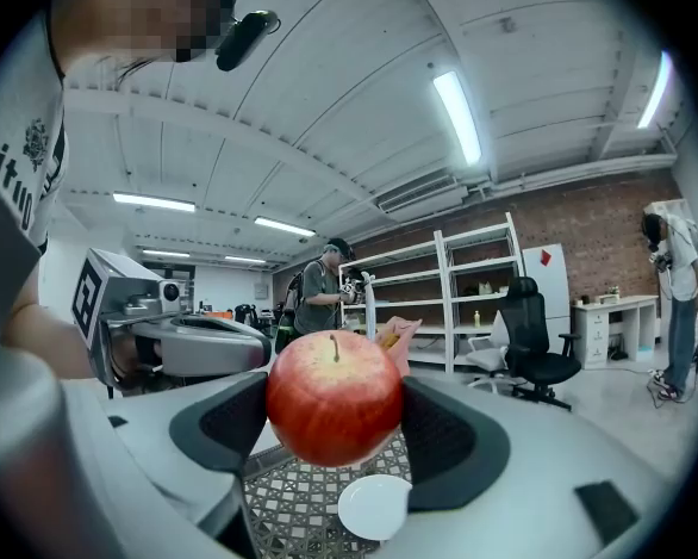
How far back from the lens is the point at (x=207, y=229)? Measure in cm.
287.4 cm
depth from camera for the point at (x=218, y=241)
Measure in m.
3.489 m
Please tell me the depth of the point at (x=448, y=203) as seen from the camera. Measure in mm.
2333 mm
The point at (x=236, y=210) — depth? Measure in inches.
97.8 in
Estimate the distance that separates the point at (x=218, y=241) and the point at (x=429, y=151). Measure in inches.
168.1 in
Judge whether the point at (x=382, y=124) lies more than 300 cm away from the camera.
no
